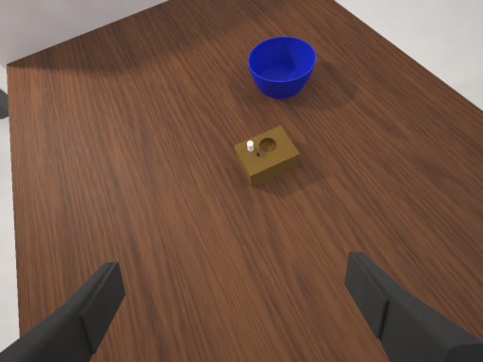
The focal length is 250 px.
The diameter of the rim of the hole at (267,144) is 28 mm.
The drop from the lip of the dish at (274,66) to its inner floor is 52 mm.
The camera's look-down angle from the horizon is 62°.
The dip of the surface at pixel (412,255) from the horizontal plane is 0°.
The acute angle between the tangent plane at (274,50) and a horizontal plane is 75°.
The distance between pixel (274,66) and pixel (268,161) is 254 mm.
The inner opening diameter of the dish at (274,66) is 119 mm.
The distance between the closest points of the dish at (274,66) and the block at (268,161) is 80 mm.
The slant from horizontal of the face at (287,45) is 78°.
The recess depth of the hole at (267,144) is 10 mm.
